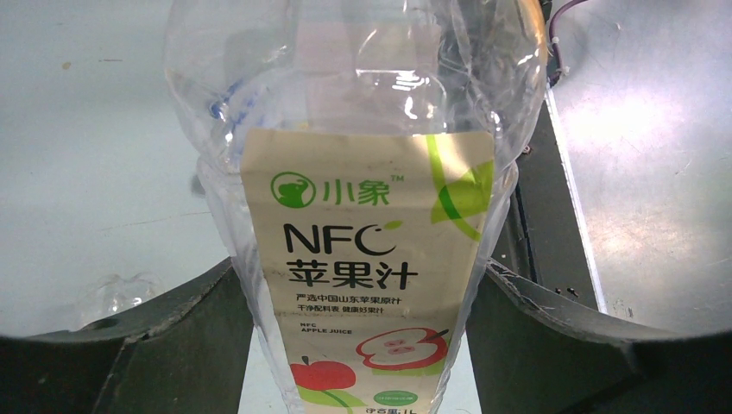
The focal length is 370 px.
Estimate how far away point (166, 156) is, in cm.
38.3
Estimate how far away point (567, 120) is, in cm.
44.2
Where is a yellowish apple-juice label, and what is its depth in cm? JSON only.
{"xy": [367, 203], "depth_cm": 7.8}
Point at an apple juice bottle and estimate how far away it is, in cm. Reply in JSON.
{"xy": [356, 103], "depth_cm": 6.9}
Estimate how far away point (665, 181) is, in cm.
42.4
